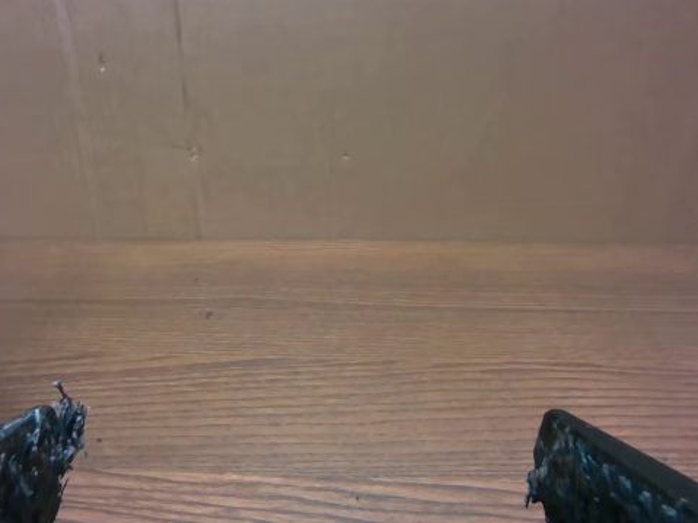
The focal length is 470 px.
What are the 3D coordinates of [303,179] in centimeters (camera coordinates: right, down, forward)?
(-5.9, -10.4, 60.2)

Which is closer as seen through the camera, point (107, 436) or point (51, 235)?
point (107, 436)

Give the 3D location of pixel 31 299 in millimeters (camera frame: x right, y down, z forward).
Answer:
(-343, 41, 479)

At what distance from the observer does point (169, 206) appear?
2.006ft

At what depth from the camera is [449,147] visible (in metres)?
0.590

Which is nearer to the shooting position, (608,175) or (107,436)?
(107,436)

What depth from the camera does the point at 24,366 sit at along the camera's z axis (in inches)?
15.02

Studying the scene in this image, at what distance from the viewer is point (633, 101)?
1.873 ft

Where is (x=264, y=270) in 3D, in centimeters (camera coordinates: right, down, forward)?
(-10.1, 1.0, 55.5)

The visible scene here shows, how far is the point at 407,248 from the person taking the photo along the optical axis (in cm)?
61.9

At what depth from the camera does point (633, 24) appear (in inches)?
21.10

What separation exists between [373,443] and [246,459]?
8.6cm

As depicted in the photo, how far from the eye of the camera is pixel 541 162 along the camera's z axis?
23.62 inches

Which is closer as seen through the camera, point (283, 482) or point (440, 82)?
point (283, 482)

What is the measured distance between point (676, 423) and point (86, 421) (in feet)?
1.394

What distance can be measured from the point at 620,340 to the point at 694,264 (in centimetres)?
22.9

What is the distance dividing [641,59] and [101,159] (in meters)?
0.653

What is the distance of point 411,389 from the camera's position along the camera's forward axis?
1.237 ft

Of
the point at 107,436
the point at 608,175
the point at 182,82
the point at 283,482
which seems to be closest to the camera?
the point at 283,482

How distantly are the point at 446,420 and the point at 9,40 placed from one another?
62.9cm

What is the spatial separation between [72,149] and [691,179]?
2.549 ft

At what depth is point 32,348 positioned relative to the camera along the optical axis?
1.327 feet

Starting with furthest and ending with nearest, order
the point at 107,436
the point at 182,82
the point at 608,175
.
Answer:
the point at 608,175
the point at 182,82
the point at 107,436
